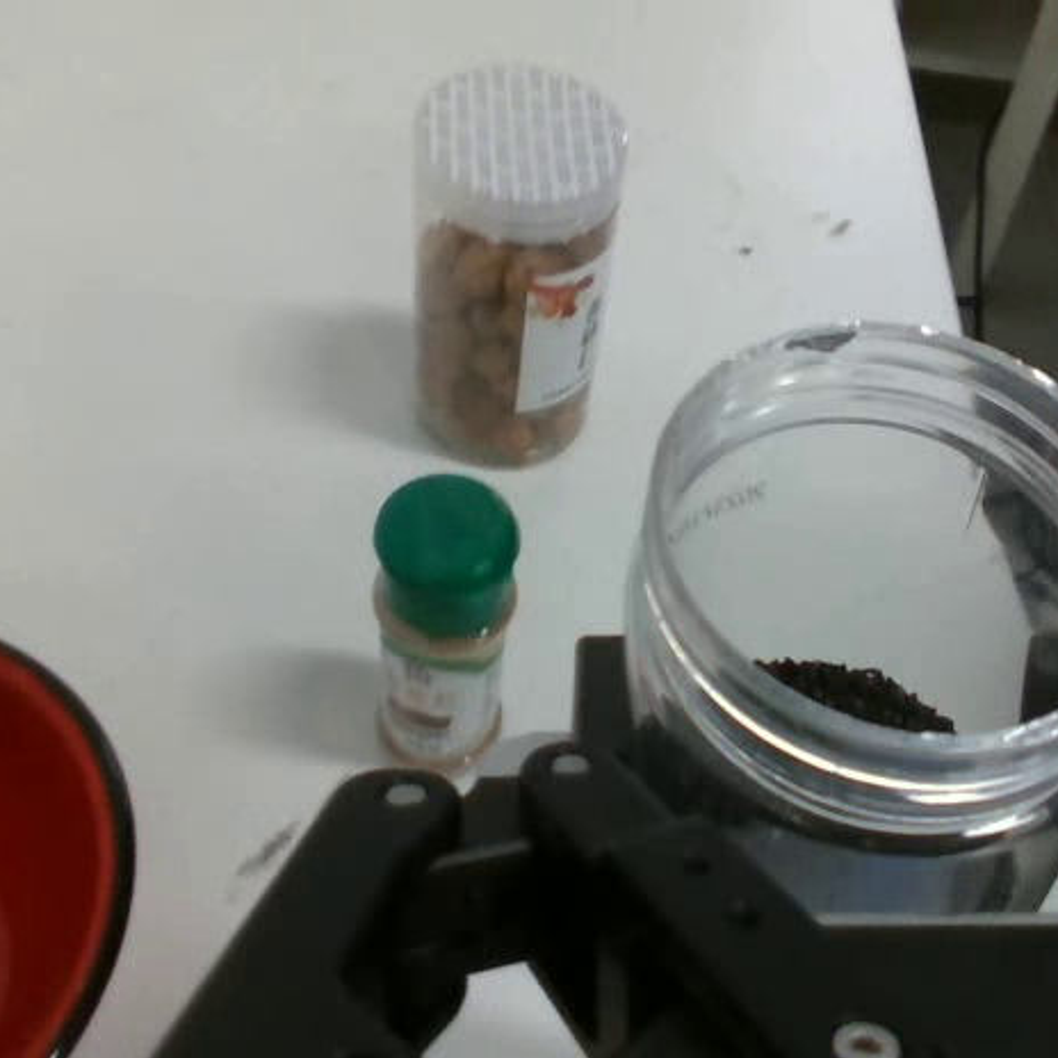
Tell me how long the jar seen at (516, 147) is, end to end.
Around 13.1 cm long.

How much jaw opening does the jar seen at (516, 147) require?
Looks like 6.2 cm.

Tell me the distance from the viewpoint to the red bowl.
Roughly 36.5 cm.

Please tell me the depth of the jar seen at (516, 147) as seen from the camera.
Roughly 40.6 cm from the viewpoint.

